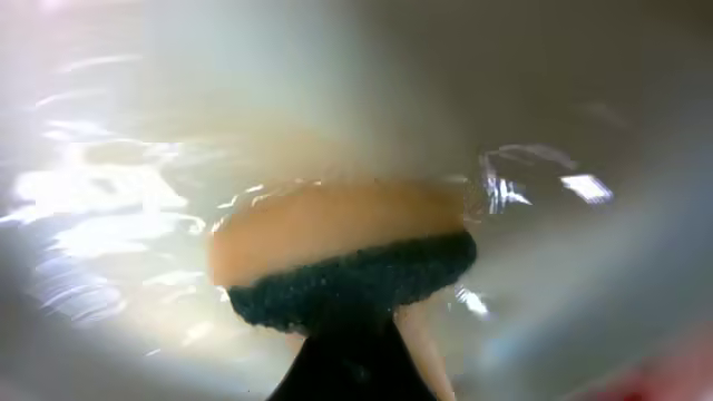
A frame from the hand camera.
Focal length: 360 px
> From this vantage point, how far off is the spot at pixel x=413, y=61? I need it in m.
0.071m
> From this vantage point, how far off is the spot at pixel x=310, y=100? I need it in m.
0.073m
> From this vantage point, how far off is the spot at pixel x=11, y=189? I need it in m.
0.069m
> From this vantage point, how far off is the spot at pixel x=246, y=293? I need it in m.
0.086m
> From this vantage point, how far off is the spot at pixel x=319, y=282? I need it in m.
0.080m
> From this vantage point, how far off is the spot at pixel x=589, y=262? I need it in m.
0.101m
